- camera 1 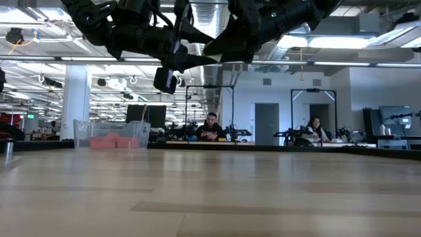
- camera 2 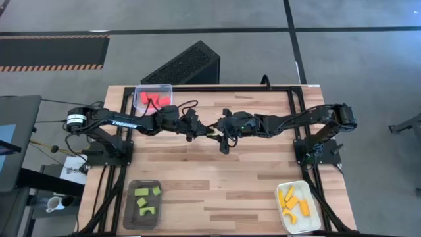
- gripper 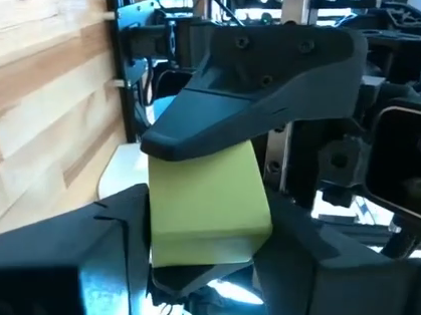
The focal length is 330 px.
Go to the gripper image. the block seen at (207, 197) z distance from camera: 89 mm
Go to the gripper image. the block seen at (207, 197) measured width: 31 mm
